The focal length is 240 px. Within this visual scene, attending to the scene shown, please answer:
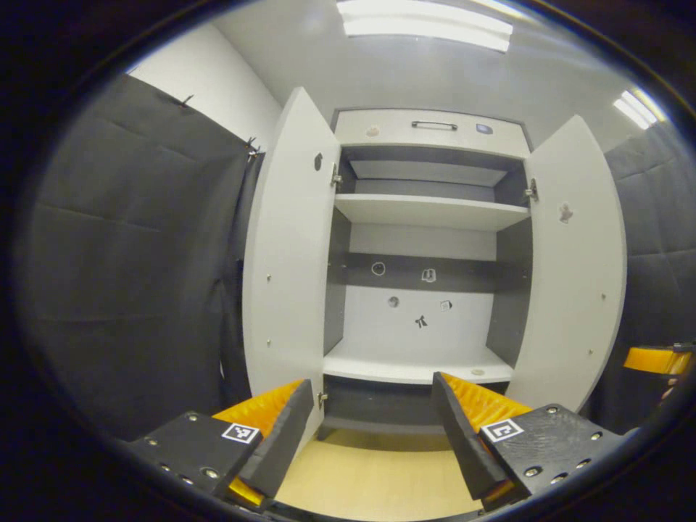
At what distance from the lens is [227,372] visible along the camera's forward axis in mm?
744

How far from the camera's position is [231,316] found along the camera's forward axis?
0.781 m

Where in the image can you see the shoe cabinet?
(425,261)

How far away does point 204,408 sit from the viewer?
614 millimetres

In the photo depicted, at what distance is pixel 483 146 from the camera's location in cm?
27.6

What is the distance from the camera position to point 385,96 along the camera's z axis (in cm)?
95.1

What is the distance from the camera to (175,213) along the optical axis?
0.644 meters

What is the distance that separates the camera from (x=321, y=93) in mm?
1038
